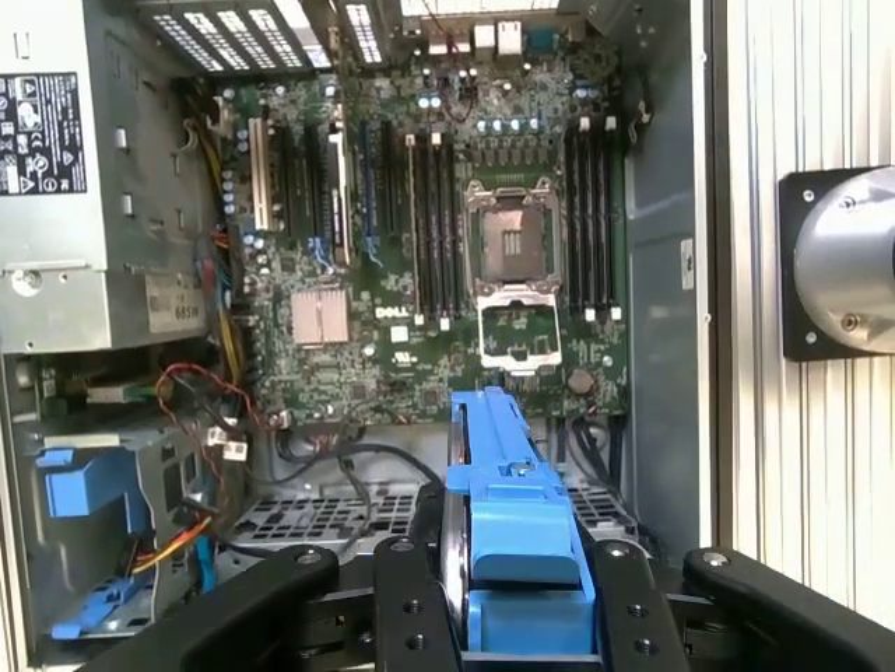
**0.8 metres of clearance, enough for the motherboard located at [421, 252]? (yes/no)**
Yes.

**Which is more close to camera, the motherboard located at [421, 252] or the grey power supply located at [63, 168]? Reply in plain English.**
The grey power supply is in front.

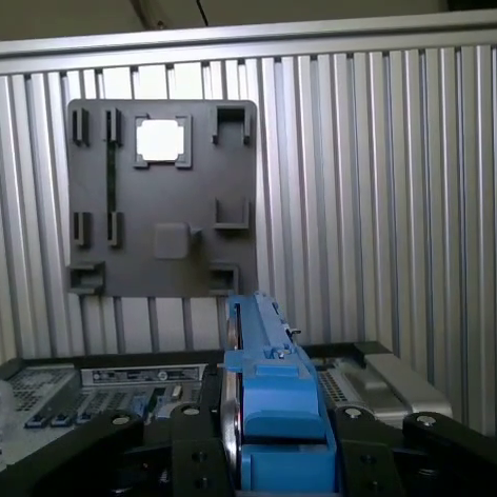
**0.5 metres of clearance, enough for the fixture plate located at [162, 253]? (yes/no)**
Yes.

**Which is more close to camera, the fixture plate located at [162, 253] or the disk located at [272, 390]? Reply in plain English.**
The disk is in front.

